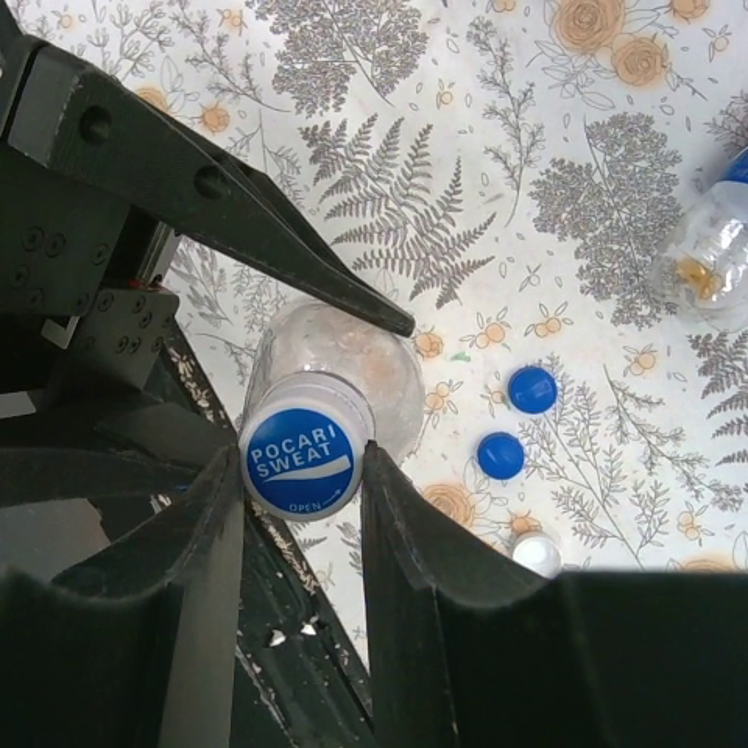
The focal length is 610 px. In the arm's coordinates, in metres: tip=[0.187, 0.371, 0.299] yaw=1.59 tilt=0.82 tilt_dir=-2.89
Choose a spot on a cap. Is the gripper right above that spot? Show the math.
Cap: at (306, 455)
Where the gripper would land: (306, 459)
Error right in the picture ≈ 0.003 m
Error up in the picture ≈ 0.004 m
Picture right, in the arm's axes = (cos(yaw), sin(yaw)) = (cos(1.59), sin(1.59)) = (-0.019, 1.000)
Picture up, in the arm's axes = (-sin(yaw), cos(yaw)) = (-1.000, -0.019)
Move = error right · picture right + error up · picture up = 0.003 · (-0.019, 1.000) + 0.004 · (-1.000, -0.019) = (-0.004, 0.003) m
Target = tip + move = (0.187, 0.371) + (-0.004, 0.003) = (0.183, 0.374) m
Length of the move = √((-0.004)² + 0.003²) = 0.005 m
Lined up (within 0.02 m)? 0.005 < 0.02, so yes
